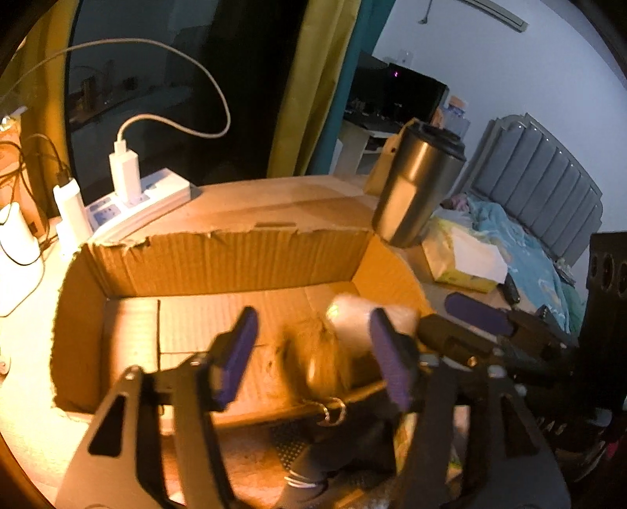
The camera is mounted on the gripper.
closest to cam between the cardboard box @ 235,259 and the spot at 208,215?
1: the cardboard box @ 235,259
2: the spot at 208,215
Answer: 1
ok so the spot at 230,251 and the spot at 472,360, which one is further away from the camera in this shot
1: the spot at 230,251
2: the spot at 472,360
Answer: 1
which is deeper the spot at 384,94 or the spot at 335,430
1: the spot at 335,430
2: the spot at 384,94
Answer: 2
